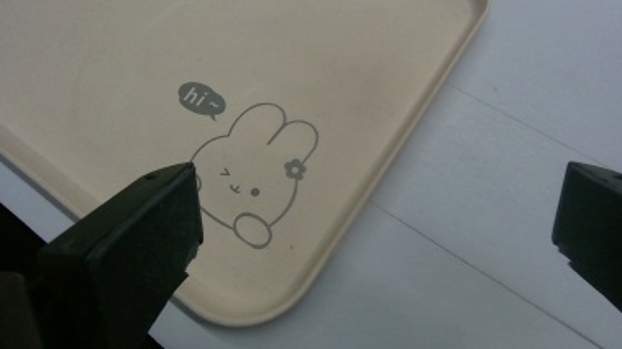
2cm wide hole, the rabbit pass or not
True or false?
false
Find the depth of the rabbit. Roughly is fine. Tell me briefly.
Estimated at 19cm.
